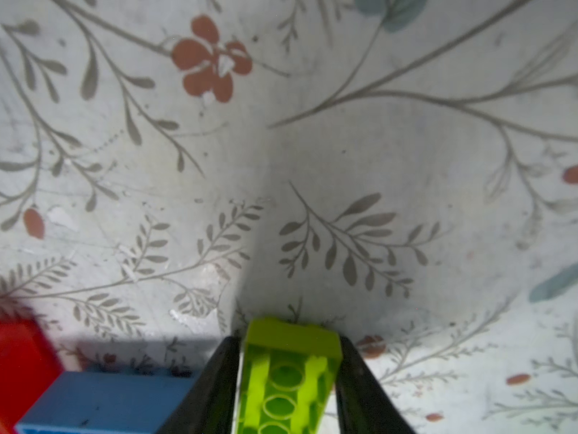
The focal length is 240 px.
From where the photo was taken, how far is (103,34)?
61 millimetres

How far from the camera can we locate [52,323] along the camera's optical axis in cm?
10.1

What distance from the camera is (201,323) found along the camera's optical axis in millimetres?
96

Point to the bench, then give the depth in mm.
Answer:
[365, 150], 69 mm

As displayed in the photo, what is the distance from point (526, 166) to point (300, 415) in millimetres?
105

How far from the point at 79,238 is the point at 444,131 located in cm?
12.0

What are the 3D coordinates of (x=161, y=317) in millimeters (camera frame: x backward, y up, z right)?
(-96, -37, -50)

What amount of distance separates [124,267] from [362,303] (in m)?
0.087

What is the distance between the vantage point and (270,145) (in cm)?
6.9

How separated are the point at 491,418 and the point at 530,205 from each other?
0.310 ft

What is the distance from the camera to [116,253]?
86mm

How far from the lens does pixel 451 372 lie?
99mm

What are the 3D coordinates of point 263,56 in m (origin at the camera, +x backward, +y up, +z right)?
(-0.061, 0.038, -0.006)

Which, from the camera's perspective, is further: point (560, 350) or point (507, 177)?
point (560, 350)

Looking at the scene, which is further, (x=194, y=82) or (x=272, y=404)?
(x=272, y=404)

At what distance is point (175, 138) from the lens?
0.230ft

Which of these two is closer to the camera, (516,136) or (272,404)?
(516,136)

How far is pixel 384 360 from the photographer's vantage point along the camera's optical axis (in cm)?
9.8

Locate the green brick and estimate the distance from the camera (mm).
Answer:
(290,379), 84 mm
